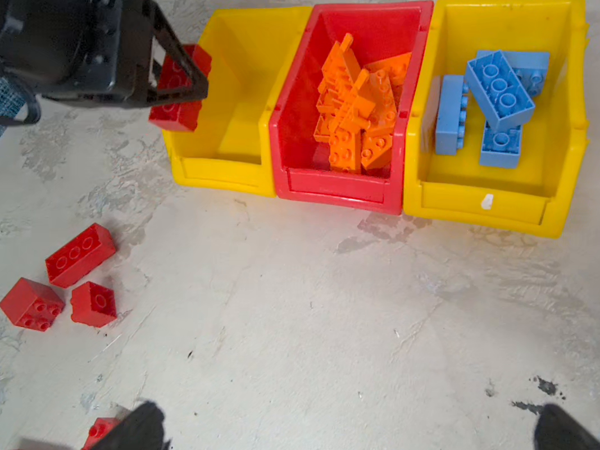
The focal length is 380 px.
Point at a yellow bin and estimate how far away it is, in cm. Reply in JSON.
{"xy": [521, 199], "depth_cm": 28.2}
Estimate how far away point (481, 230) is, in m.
0.33
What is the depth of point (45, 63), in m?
0.20
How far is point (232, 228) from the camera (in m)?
0.39
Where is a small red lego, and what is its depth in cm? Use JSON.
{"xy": [31, 304], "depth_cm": 37.2}
